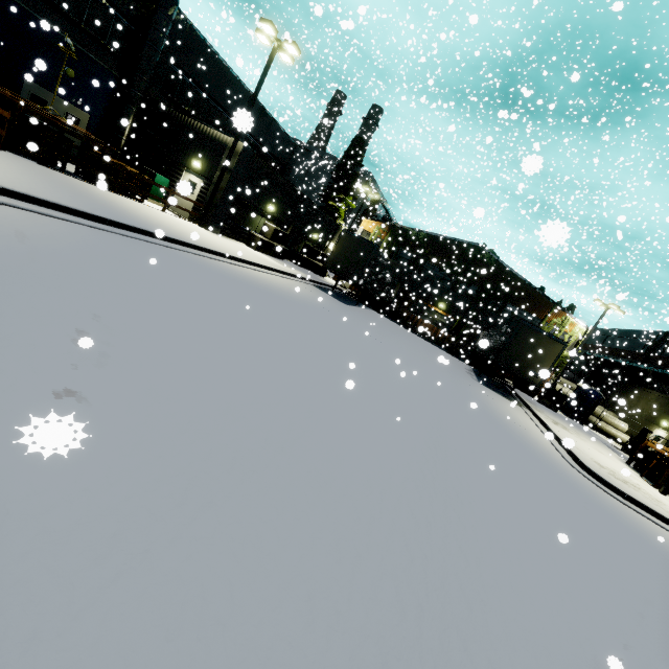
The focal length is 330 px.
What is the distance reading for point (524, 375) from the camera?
18.6 m

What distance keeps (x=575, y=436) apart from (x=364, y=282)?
14582 mm

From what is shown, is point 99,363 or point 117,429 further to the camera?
point 99,363

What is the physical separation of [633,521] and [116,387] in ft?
40.8

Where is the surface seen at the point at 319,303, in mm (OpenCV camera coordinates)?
(-742, -1510, 16375)

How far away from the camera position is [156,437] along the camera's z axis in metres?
3.17

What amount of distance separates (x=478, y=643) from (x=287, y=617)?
1.80 m

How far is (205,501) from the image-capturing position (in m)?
2.80

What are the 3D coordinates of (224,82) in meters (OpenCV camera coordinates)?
(-7.83, -17.92, 23.75)

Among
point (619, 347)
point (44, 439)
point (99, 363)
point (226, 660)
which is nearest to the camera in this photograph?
point (44, 439)

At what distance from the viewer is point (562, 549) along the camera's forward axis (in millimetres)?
5293

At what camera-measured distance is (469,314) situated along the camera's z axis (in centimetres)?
3344

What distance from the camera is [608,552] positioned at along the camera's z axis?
6.11 m

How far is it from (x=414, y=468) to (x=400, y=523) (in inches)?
58.5

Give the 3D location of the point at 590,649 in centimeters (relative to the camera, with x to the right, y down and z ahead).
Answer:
(266, 328, 348)

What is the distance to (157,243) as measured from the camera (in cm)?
1049

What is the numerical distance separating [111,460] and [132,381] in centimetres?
124

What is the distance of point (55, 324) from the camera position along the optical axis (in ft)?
13.1

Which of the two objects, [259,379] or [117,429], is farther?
[259,379]

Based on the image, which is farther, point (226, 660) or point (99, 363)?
point (99, 363)

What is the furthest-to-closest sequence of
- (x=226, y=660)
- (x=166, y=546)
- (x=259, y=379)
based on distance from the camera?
(x=259, y=379), (x=166, y=546), (x=226, y=660)

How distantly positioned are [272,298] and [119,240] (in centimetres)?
476

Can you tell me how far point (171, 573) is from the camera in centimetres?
217
